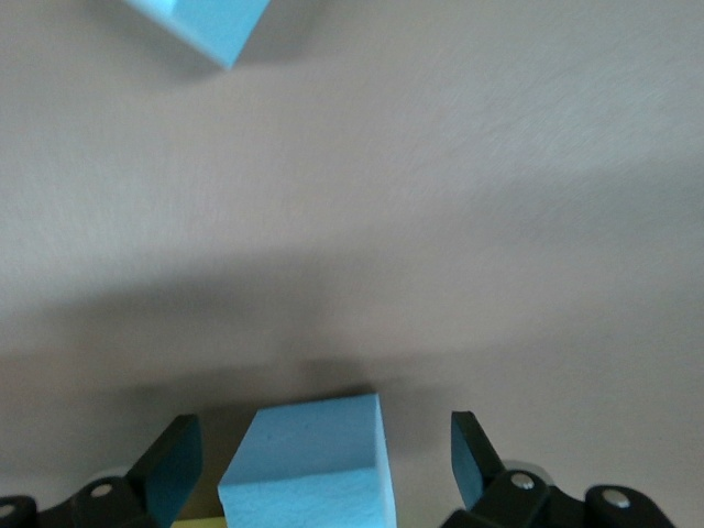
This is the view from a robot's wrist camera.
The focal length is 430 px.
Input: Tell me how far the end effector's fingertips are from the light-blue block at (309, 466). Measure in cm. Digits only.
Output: 2.1
